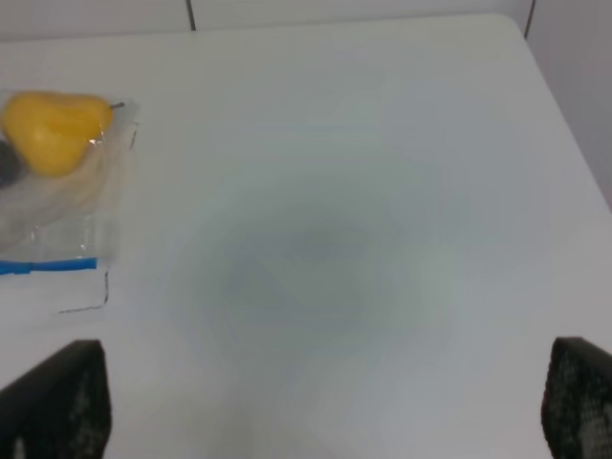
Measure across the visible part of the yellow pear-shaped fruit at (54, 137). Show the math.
True span ≈ 8.3 cm
Opposite edges: (51, 176), (58, 92)
Span in the image = √((58 - 51)² + (176 - 92)²) = 84 px
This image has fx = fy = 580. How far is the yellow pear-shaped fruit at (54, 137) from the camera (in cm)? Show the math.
Distance = focal length · true span / span in the image = 580 · 8.3 / 84 = 57.3 cm
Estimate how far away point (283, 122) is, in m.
0.593
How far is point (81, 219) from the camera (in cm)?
51.1
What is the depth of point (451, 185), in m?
0.530
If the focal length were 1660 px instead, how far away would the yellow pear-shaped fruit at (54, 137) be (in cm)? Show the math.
Distance = focal length · true span / span in the image = 1660 · 8.3 / 84 = 164.0 cm
